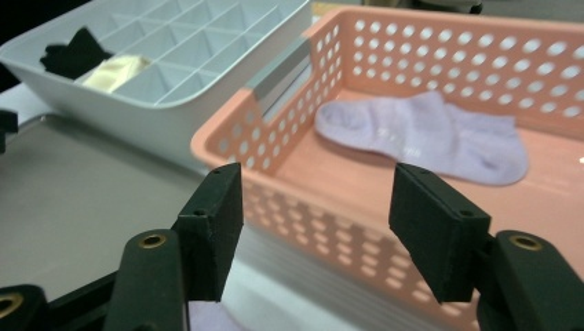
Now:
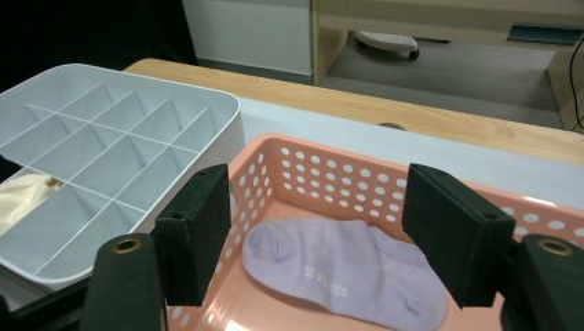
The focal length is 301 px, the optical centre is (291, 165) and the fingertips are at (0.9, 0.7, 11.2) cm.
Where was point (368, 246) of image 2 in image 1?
[443, 114]
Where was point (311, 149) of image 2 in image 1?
[389, 16]
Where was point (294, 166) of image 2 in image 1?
[367, 42]
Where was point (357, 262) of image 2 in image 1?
[431, 129]
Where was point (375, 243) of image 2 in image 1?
[449, 115]
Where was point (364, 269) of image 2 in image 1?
[439, 133]
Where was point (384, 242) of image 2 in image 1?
[460, 115]
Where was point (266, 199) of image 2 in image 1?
[336, 81]
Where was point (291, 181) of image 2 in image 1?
[361, 63]
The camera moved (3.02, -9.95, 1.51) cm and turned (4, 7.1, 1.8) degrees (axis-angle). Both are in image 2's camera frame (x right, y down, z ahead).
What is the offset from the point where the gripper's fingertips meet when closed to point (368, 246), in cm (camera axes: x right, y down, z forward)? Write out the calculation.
In image 1: (443, 114)
Lens distortion: small
Without the rotation = (443, 114) rotated by (-4, -7.1, -1.8) degrees = (396, 134)
Disparity in y = 134 − 246 = -112 px
Pixels from centre = 134 − 165 = -31 px
Depth = (focal length × move down − pixels from centre × move ahead) ÷ disparity = (301 × (-9.95) − (-31) × 1.51) ÷ (-112) = (-2994.95 − (-46.81)) ÷ (-112) = -2948.14 ÷ (-112) = 26.3 cm
Right of the camera = (x − centre x) × depth ÷ focal length = (368 − 291) × 26.3 ÷ 301 = 6.7 cm
Down from the camera = (y − centre y) × depth ÷ focal length = (246 − 165) × 26.3 ÷ 301 = 7.1 cm
Offset = (right, down, depth) − fingertips = (6.7, 7.1, 26.3) − (0.9, 0.7, 11.2) = (5.8, 6.4, 15.1) cm
Would the fingertips close on that exact spot? no
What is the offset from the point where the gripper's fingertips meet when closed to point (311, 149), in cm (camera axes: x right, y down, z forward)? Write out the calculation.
In image 1: (389, 16)
Lens distortion: small
Without the rotation = (389, 16) rotated by (-4, -7.1, -1.8) degrees = (343, 43)
Disparity in y = 43 − 149 = -106 px
Pixels from centre = 43 − 165 = -122 px
Depth = (focal length × move down − pixels from centre × move ahead) ÷ disparity = (301 × (-9.95) − (-122) × 1.51) ÷ (-106) = (-2994.95 − (-184.22)) ÷ (-106) = -2810.73 ÷ (-106) = 26.5 cm
Right of the camera = (x − centre x) × depth ÷ focal length = (311 − 291) × 26.5 ÷ 301 = 1.8 cm
Down from the camera = (y − centre y) × depth ÷ focal length = (149 − 165) × 26.5 ÷ 301 = -1.4 cm
Offset = (right, down, depth) − fingertips = (1.8, -1.4, 26.5) − (0.9, 0.7, 11.2) = (0.9, -2.1, 15.3) cm
Would the fingertips close on that exact spot? no
